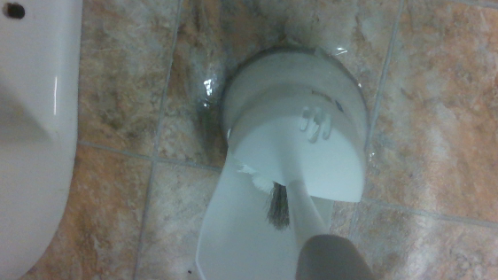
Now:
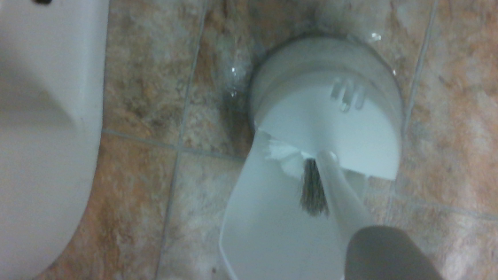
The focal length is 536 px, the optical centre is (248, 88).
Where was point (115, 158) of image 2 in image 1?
[91, 166]
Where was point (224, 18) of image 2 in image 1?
[197, 31]
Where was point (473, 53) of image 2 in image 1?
[433, 66]
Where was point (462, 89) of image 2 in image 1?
[423, 102]
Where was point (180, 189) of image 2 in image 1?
[155, 195]
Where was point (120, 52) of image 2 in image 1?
[94, 64]
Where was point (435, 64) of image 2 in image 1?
[398, 76]
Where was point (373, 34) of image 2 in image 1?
[340, 48]
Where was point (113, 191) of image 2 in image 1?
[90, 199]
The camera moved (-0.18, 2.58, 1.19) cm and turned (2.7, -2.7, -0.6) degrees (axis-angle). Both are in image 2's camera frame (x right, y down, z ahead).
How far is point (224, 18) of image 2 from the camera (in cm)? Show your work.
Match in image 1: (197, 31)
Lens distortion: small
Corrected for the turn = (197, 31) rotated by (-2.7, 2.7, 0.6) degrees = (223, 56)
Disparity in y = 56 - 18 = 38 px
Pixels from centre = 56 - 88 = -32 px
Depth = (focal length × move down - pixels from centre × move ahead) / disparity = (536 × 2.58 - (-32) × 1.19) / 38 = (1382.88 - (-38.08)) / 38 = 1420.96 / 38 = 37.4 cm
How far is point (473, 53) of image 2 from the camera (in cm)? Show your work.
Match in image 1: (433, 66)
Lens distortion: small
Corrected for the turn = (433, 66) rotated by (-2.7, 2.7, 0.6) degrees = (462, 93)
Disparity in y = 93 - 53 = 40 px
Pixels from centre = 93 - 88 = 5 px
Depth = (focal length × move down - pixels from centre × move ahead) / disparity = (536 × 2.58 - 5 × 1.19) / 40 = (1382.88 - 5.95) / 40 = 1376.93 / 40 = 34.4 cm
